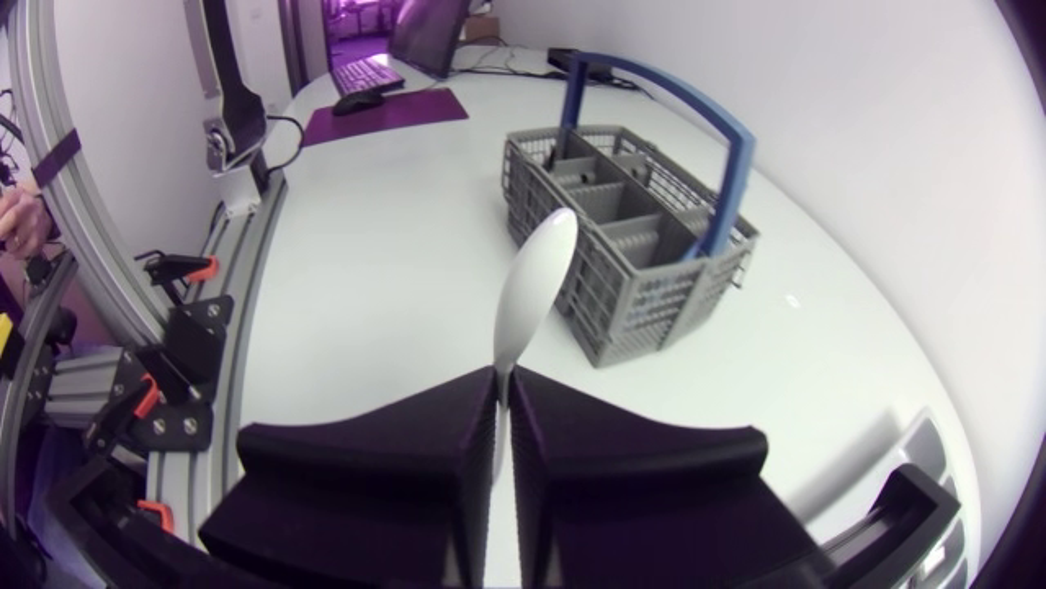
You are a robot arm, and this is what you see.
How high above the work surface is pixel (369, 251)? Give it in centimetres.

approximately 0.0 centimetres

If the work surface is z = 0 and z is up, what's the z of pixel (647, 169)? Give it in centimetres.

approximately 9.4 centimetres

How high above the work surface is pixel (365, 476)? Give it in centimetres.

approximately 21.8 centimetres

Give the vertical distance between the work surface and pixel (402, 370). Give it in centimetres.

approximately 0.0 centimetres

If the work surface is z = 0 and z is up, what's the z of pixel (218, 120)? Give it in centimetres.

approximately 16.6 centimetres

